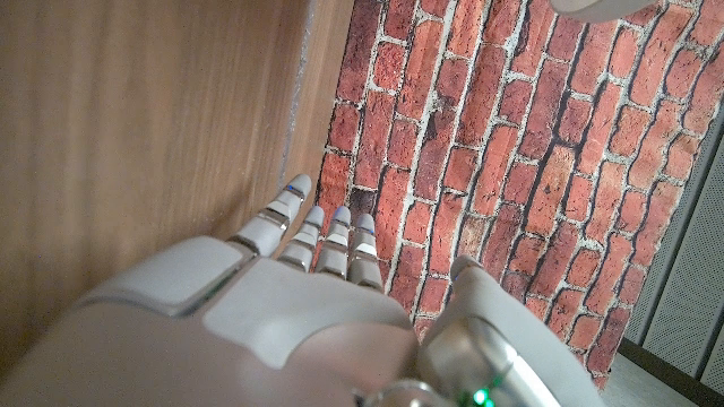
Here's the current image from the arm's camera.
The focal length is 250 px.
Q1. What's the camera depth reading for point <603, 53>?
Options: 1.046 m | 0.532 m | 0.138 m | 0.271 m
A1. 0.532 m

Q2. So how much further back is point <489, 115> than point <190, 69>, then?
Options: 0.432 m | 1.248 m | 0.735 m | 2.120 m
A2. 0.432 m

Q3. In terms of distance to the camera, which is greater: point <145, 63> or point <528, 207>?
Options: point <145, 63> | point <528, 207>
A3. point <528, 207>

